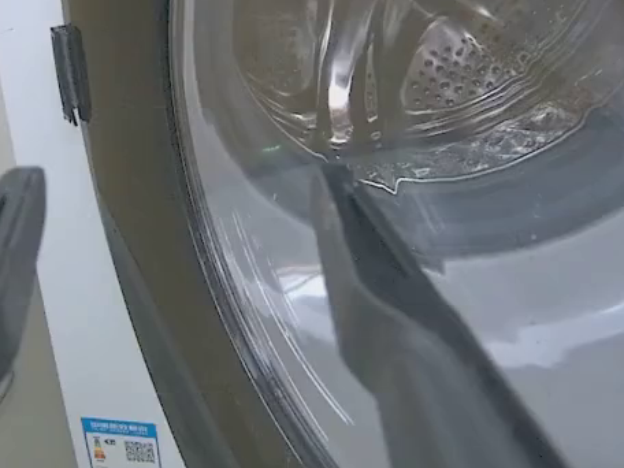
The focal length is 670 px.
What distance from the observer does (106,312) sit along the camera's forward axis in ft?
1.695

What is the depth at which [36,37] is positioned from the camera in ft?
1.302

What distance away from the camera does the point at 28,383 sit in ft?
2.640

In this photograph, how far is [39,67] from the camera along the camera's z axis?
0.408 metres

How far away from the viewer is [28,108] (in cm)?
42.4

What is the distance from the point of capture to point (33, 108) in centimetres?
42.4

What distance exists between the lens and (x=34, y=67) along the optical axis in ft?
1.340
